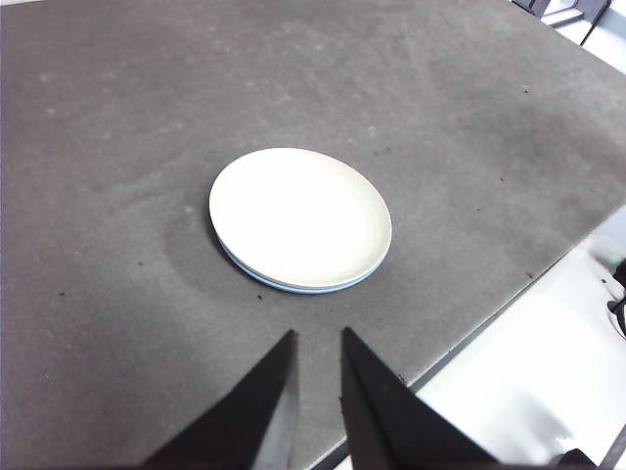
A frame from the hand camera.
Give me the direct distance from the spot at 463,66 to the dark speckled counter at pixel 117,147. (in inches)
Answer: 23.6
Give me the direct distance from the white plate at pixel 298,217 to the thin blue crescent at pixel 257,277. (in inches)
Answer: 3.6
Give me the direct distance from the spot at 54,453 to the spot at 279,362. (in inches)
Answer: 13.1
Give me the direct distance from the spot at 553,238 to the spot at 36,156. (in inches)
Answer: 24.9
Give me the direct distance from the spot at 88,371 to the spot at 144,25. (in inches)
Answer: 21.9
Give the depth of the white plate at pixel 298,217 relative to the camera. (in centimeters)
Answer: 50.8
